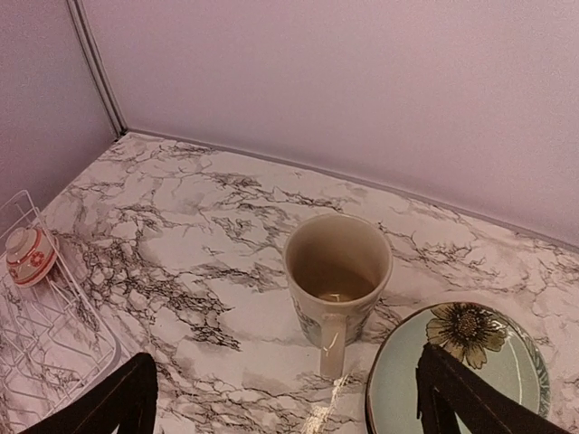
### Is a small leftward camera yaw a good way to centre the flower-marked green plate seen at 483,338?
no

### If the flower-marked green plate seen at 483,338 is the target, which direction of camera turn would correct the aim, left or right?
right

